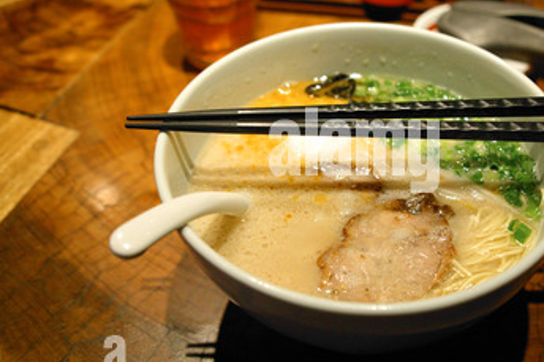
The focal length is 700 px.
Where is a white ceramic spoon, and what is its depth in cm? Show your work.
Position in the image: (173, 218)
Opposite edges: (109, 244), (245, 195)
Size in the image = √((245 - 109)² + (244 - 195)²) = 145 px
Physical size ≈ 5.4 cm
Depth = focal length · physical size / size in the image = 700 · 5.4 / 145 = 26.1 cm
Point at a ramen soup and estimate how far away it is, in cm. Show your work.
Position in the image: (369, 203)
Opposite edges: (192, 187), (540, 215)
Size in the image = √((540 - 192)² + (215 - 187)²) = 349 px
Physical size ≈ 16.8 cm
Depth = focal length · physical size / size in the image = 700 · 16.8 / 349 = 33.7 cm
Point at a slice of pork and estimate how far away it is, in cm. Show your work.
Position in the image: (391, 252)
Opposite edges: (321, 288), (451, 214)
Size in the image = √((451 - 321)² + (288 - 214)²) = 150 px
Physical size ≈ 6.7 cm
Depth = focal length · physical size / size in the image = 700 · 6.7 / 150 = 31.3 cm
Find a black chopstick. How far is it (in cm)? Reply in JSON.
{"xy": [411, 130], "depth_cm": 31.8}
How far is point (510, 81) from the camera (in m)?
0.344
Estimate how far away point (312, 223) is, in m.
0.331
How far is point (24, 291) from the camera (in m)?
0.344
